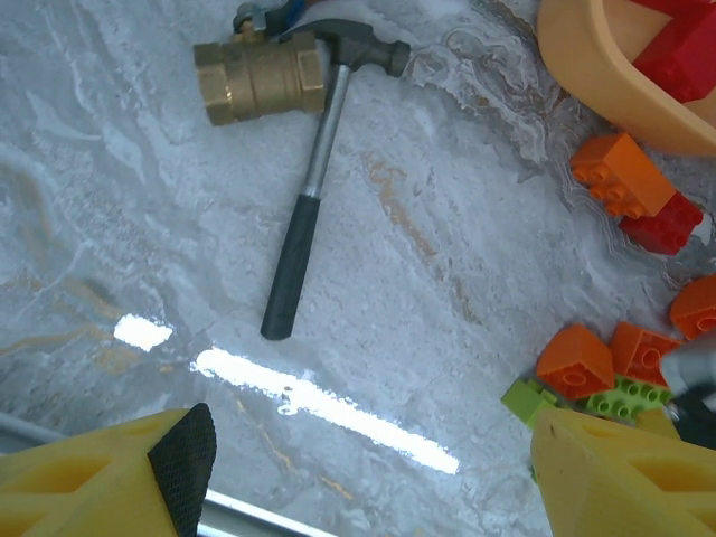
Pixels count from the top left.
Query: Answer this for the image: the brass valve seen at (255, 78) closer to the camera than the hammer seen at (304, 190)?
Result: Yep.
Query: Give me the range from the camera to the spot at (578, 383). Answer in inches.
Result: Roughly 10.5 in.
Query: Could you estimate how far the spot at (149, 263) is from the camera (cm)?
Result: Roughly 23.5 cm.
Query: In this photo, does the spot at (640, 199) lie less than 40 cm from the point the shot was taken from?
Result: Yep.
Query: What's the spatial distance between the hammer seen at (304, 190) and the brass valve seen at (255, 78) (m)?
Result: Roughly 0.059 m.
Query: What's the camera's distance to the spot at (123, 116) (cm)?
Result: Roughly 22.1 cm.
